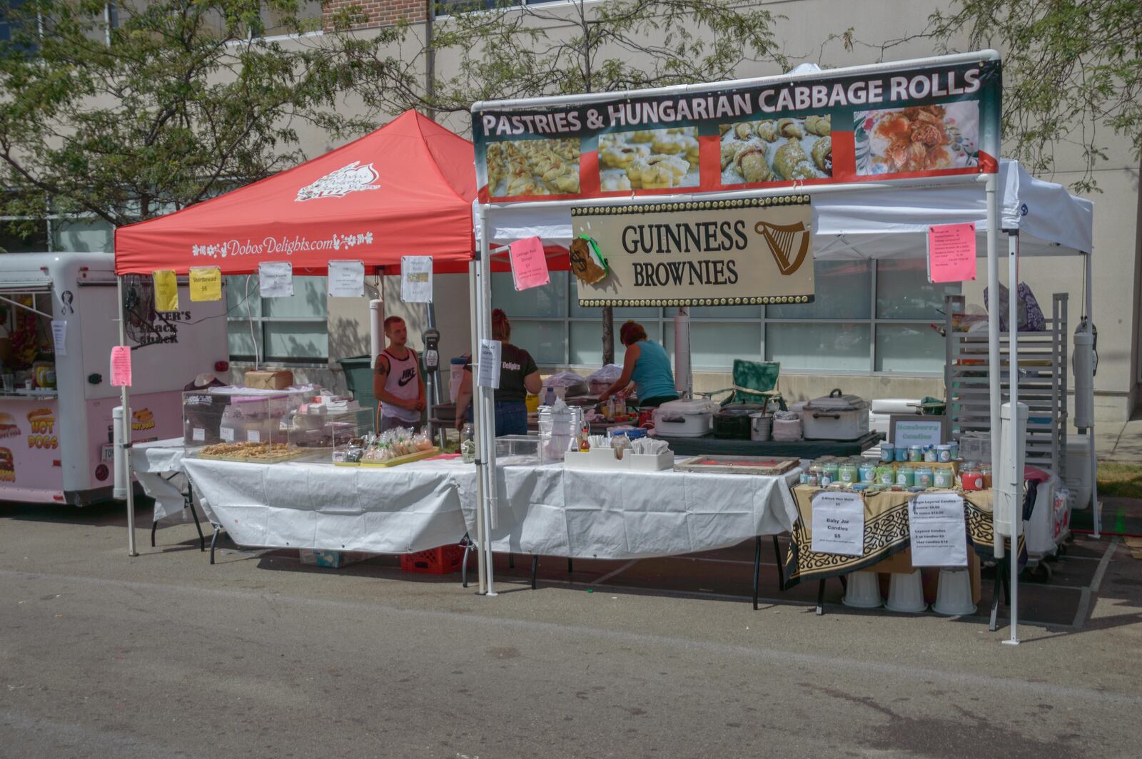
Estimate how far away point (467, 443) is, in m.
7.453
